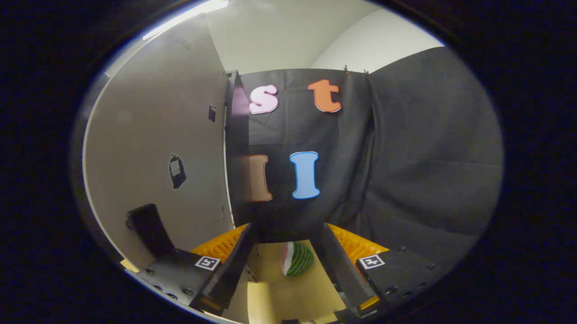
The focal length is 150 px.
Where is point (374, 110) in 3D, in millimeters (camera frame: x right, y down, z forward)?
(522, -423, 769)

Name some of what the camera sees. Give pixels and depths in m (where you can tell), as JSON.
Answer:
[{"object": "small shoe", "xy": [297, 258], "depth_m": 0.583}, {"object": "dark upright post", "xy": [236, 135], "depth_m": 0.448}, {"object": "black handle", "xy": [148, 229]}, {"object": "small black tag", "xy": [177, 170]}, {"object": "shoe cabinet door", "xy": [153, 135]}]

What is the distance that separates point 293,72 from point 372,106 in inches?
23.21

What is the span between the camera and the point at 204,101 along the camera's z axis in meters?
0.246

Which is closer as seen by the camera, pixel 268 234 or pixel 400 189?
pixel 400 189

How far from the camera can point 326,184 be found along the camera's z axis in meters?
0.862

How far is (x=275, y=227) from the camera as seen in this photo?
89.6 centimetres

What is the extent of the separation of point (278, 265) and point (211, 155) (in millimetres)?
690

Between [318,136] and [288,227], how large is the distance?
687mm

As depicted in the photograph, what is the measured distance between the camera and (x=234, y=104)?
0.389 metres

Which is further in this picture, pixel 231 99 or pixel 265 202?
pixel 265 202

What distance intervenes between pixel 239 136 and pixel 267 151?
1.232 feet

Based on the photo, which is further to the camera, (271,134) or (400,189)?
(271,134)

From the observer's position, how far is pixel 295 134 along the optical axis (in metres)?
0.836

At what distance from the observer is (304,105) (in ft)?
2.685

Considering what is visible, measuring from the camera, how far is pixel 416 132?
1.611ft

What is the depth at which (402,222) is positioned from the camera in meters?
0.539

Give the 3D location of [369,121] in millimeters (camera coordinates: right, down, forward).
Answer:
(481, -334, 792)
